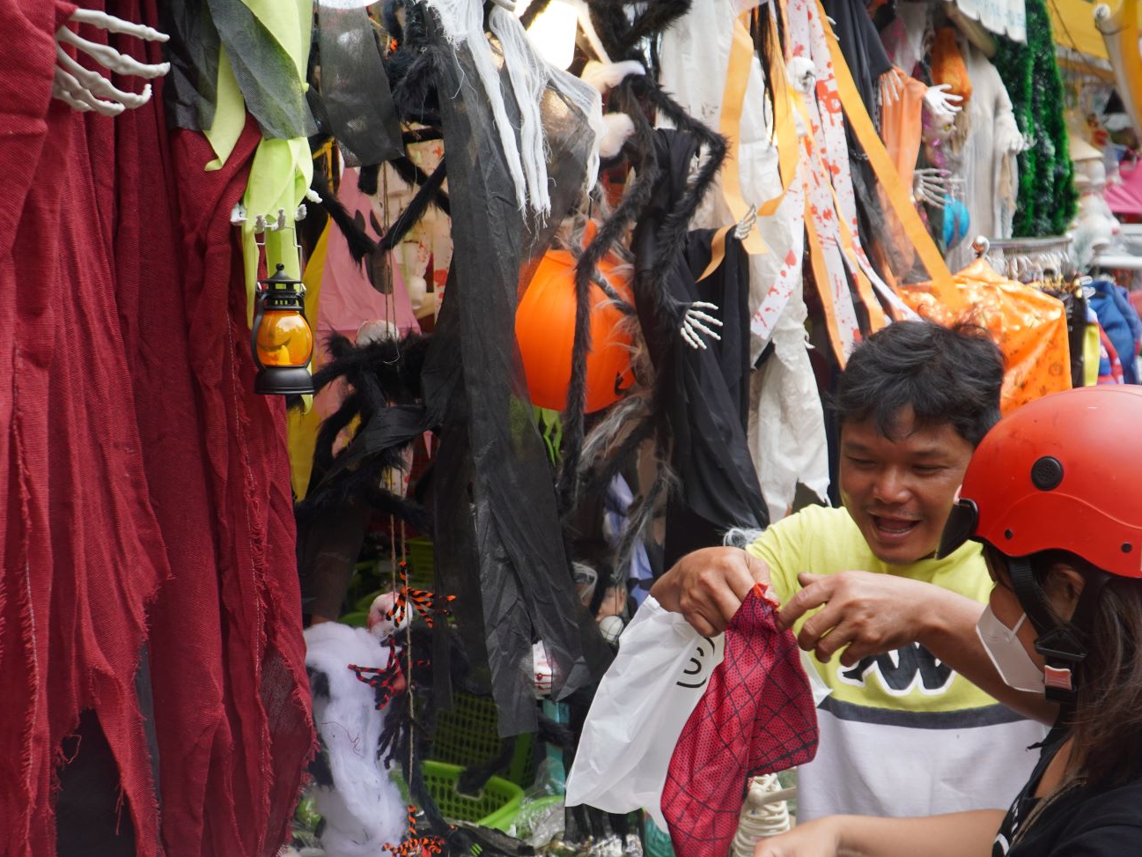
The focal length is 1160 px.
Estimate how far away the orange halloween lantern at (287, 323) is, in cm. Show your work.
Opposite edges: (282, 266), (284, 396)
Real span ≈ 17.6 cm
Span in pixels = √((284 − 282)² + (396 − 266)²) = 130 px
Depth = focal length × real span / span in pixels = 1160 × 17.6 / 130 = 157.0 cm
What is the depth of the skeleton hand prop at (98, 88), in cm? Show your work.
Opposite edges: (55, 67), (169, 67)
Real span ≈ 12.3 cm
Span in pixels = 169 − 55 = 114 px
Depth = focal length × real span / span in pixels = 1160 × 12.3 / 114 = 125.2 cm
